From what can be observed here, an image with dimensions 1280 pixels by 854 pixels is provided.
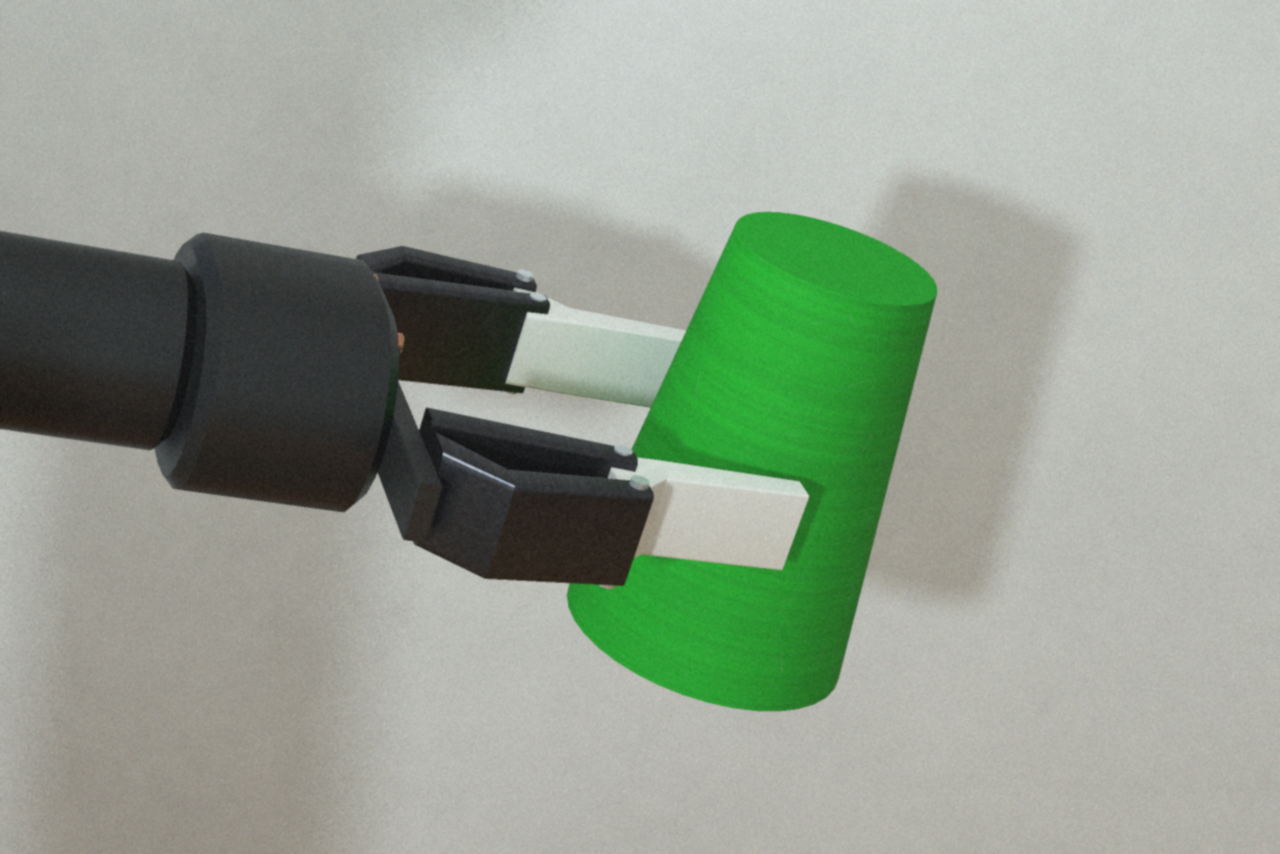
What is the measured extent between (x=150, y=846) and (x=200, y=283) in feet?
1.380

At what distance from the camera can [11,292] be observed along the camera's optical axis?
0.586m

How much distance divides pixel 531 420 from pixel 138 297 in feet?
1.055

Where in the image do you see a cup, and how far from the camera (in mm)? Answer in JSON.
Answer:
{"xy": [786, 407], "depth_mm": 642}

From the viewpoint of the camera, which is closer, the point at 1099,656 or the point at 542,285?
the point at 542,285

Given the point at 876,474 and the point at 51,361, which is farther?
the point at 876,474

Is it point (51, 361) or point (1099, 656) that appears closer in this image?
point (51, 361)

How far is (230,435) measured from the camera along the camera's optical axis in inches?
23.42

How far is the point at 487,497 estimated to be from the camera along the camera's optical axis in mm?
587

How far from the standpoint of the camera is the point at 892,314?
2.096ft

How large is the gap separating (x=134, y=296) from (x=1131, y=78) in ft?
1.302

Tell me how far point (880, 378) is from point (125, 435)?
0.604ft

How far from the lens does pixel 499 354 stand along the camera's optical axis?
0.690 meters

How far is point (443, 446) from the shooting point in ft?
1.940

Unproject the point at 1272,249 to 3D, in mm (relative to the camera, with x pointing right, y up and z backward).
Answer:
(216, 61, -891)

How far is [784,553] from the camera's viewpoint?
639 mm

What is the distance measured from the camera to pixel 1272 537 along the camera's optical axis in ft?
3.065

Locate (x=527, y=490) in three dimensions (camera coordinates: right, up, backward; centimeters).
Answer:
(-2.5, -1.4, -58.6)
